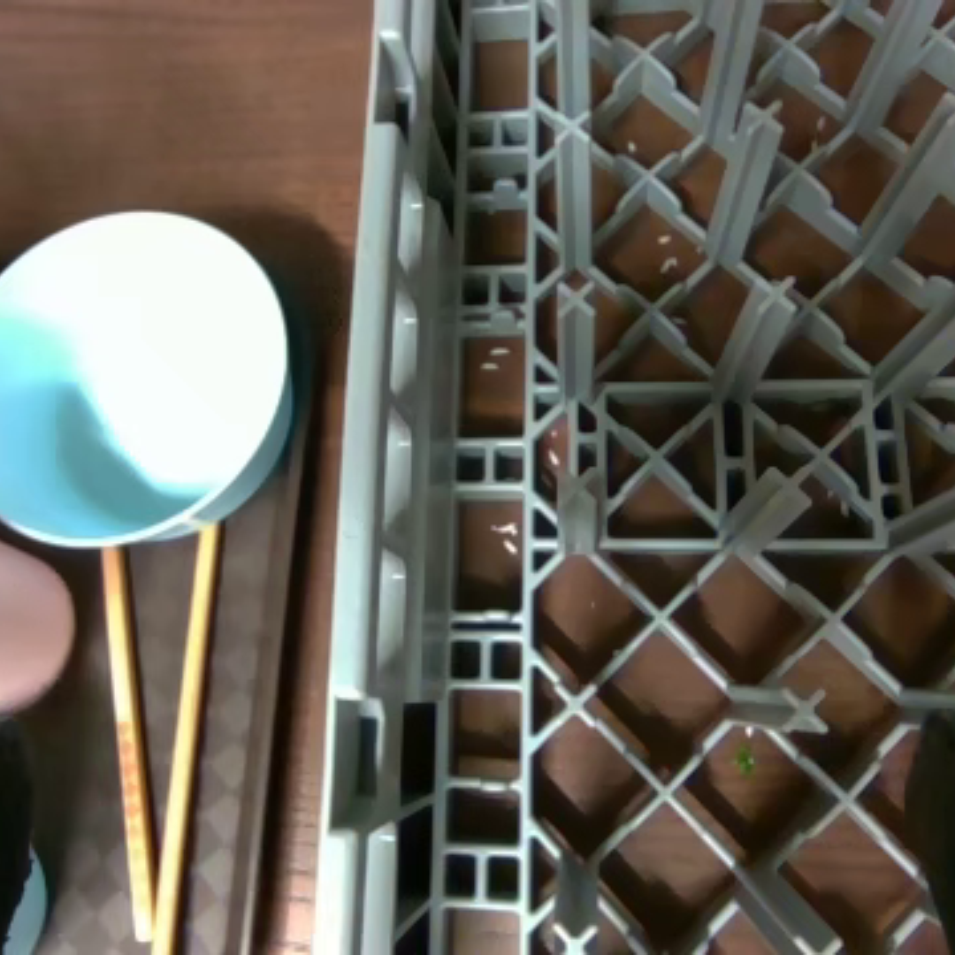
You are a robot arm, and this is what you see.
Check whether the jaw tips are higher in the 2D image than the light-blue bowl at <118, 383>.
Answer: no
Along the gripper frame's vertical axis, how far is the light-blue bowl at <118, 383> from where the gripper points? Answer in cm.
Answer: 3.5 down
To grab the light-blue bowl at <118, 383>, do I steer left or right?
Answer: left
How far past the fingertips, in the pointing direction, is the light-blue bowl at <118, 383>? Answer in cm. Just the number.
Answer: 24.2
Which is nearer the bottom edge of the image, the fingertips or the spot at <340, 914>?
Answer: the spot at <340, 914>
